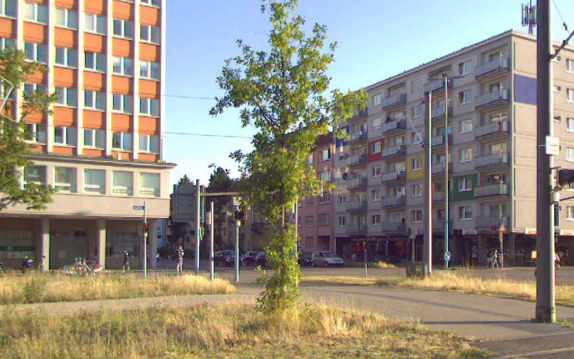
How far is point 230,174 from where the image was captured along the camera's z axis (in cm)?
1007

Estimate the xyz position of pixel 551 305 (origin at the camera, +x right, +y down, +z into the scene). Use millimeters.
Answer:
(6082, 2779, 13378)

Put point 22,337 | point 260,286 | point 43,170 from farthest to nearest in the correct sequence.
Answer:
1. point 43,170
2. point 260,286
3. point 22,337

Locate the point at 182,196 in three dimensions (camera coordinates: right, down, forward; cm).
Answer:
(-719, 114, 4163)

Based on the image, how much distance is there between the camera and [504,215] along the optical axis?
54.5m

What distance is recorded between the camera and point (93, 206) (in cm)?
4530

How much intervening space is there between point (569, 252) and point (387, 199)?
65.7 ft

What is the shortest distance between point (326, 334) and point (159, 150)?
4083 cm

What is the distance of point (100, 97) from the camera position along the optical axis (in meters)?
46.9

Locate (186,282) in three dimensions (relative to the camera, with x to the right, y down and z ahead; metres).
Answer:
(-2.94, 2.92, 17.54)

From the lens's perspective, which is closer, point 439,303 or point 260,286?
point 260,286

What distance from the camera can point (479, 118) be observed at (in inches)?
2310

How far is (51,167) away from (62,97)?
5.10m

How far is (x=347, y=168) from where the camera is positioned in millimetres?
78061

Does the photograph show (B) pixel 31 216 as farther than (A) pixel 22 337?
Yes

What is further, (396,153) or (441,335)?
(396,153)

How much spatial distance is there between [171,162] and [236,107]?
3900 centimetres

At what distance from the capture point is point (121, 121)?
4735 cm

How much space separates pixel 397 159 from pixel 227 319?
6103 cm

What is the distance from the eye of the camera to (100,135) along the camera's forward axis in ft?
154

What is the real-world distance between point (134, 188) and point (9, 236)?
11.4 m

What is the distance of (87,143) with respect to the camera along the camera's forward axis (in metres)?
46.1

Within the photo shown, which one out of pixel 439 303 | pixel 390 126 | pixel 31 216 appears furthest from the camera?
pixel 390 126
